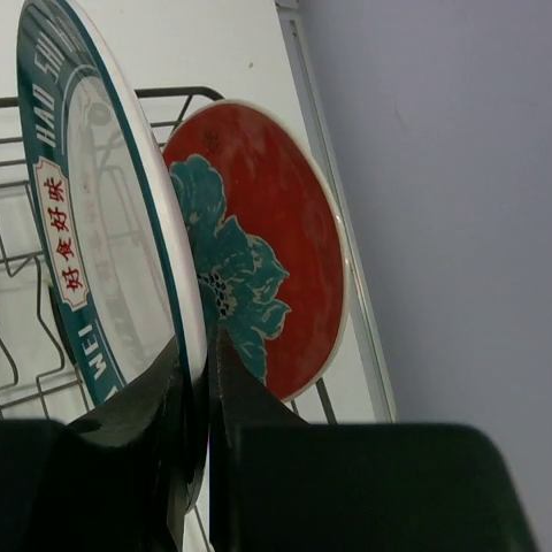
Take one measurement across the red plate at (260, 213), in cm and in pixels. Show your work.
Physical size: about 19.0 cm
Opposite edges: (231, 101), (302, 390)
Size in pixels = sqrt((302 - 231)^2 + (390 - 101)^2) = 298 px
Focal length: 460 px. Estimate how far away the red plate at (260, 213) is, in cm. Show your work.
Distance = focal length * physical size / size in pixels = 460 * 19.0 / 298 = 29.3 cm
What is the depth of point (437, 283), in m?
0.481
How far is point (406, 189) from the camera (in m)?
0.499
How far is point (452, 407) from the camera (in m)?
0.482
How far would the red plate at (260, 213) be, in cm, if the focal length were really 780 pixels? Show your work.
Distance = focal length * physical size / size in pixels = 780 * 19.0 / 298 = 49.7 cm
